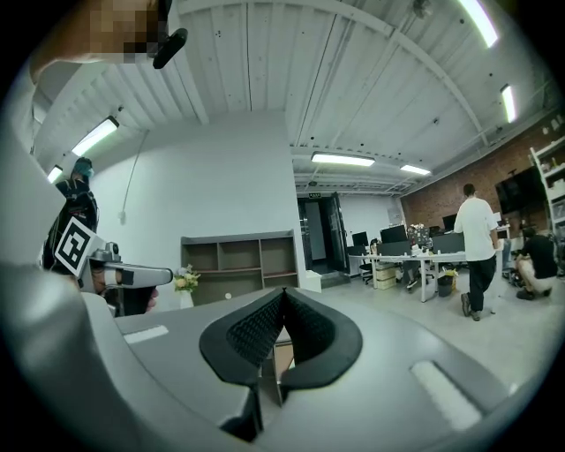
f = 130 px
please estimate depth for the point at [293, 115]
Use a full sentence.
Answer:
The point at [293, 115] sits 60.5 in from the camera.
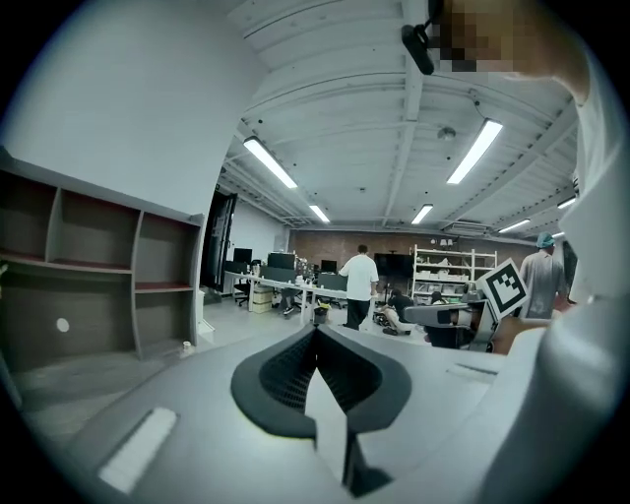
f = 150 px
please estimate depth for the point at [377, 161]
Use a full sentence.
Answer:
The point at [377, 161] sits 83.2 in from the camera.
